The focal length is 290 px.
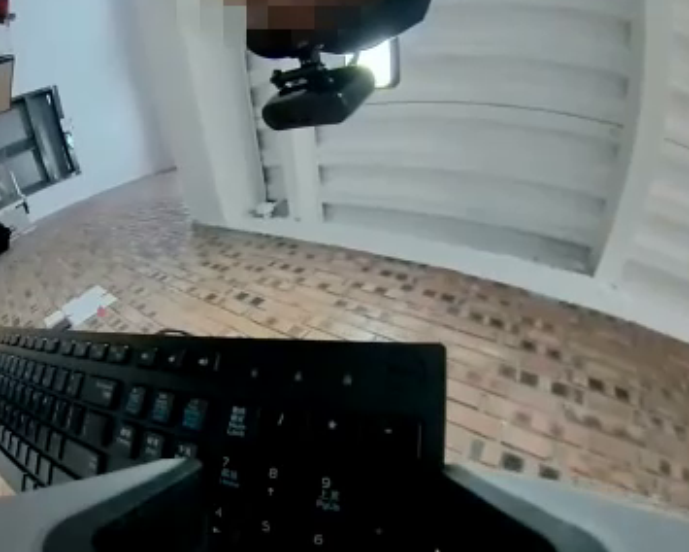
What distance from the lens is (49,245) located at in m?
2.07

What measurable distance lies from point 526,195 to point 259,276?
1235 millimetres

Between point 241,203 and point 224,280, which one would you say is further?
point 241,203

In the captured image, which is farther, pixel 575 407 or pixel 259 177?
pixel 259 177

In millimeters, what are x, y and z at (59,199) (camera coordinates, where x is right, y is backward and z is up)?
(-5280, -4105, 1671)

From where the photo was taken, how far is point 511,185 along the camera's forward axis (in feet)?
4.18

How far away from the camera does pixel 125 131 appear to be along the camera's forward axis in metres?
5.05

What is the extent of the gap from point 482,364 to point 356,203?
1.26 m

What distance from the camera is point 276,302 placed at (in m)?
0.97

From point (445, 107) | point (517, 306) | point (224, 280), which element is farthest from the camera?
point (445, 107)

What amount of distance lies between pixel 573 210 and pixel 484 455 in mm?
1206

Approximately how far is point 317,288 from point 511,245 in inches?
39.53

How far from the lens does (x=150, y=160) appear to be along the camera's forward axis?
5720 mm

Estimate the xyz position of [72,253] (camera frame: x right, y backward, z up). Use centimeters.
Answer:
(-202.2, -170.6, 24.2)

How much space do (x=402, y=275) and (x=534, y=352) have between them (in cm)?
52.3

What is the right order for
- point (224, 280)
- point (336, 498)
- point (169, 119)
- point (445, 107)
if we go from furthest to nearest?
point (169, 119) → point (445, 107) → point (224, 280) → point (336, 498)

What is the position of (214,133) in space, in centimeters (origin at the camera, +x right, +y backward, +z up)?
(-73.5, -156.9, 85.4)

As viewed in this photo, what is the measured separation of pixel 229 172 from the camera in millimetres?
1721

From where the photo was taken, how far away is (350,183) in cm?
169.9

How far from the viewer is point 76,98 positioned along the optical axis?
13.362 feet

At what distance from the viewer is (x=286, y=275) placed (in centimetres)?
113.6

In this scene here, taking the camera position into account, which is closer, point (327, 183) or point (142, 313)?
point (142, 313)

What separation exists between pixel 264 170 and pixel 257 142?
7.34 inches
